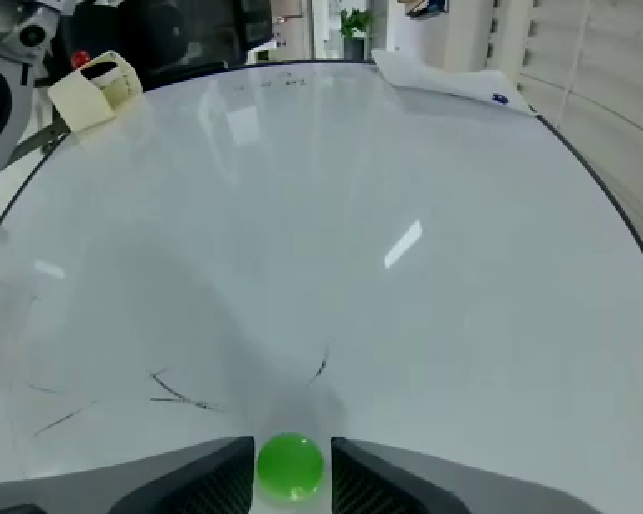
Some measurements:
[INFO] depth to the small green magnet seen at <289, 466>: 3.5 inches
[INFO] the spot at <113, 265> distance from viewpoint: 6.2 inches
[INFO] the spot at <379, 411> distance from viewpoint: 4.3 inches
[INFO] lens-to-spot at <248, 326> distance: 5.2 inches
[INFO] lens-to-spot at <58, 293> distance: 5.7 inches
[INFO] camera depth of the spot at <472, 454>: 3.8 inches
